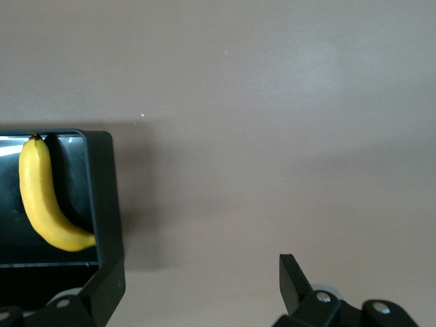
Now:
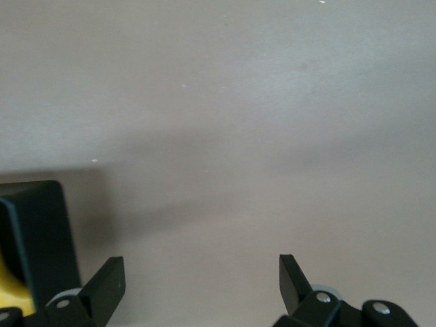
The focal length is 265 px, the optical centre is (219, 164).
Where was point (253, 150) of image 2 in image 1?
[283, 114]
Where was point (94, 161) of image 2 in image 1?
[142, 115]
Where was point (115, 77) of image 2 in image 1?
[167, 41]
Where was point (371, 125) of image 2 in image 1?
[390, 96]
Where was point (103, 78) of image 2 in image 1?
[157, 41]
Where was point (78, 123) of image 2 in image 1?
[131, 80]
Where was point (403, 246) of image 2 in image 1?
[413, 212]
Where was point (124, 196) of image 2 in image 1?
[166, 149]
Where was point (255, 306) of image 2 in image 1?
[275, 259]
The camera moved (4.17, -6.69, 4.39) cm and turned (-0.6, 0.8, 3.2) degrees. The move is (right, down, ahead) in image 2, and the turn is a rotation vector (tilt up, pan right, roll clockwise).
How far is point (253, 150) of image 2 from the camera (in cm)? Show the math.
Match in image 1: (283, 114)
Lens distortion: small
Without the rotation = (283, 114) rotated by (0.6, -0.8, -3.2) degrees = (276, 108)
Disparity in y = 108 − 150 = -42 px
Pixels from centre = 108 − 164 = -56 px
Depth = (focal length × move down − pixels from centre × move ahead) / disparity = (265 × (-6.69) − (-56) × 4.39) / (-42) = (-1772.85 − (-245.84)) / (-42) = -1527.01 / (-42) = 36.4 cm
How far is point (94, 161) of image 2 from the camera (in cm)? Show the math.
Match in image 1: (142, 115)
Lens distortion: small
Without the rotation = (142, 115) rotated by (0.6, -0.8, -3.2) degrees = (135, 116)
Disparity in y = 116 − 161 = -45 px
Pixels from centre = 116 − 164 = -48 px
Depth = (focal length × move down − pixels from centre × move ahead) / disparity = (265 × (-6.69) − (-48) × 4.39) / (-45) = (-1772.85 − (-210.72)) / (-45) = -1562.13 / (-45) = 34.7 cm
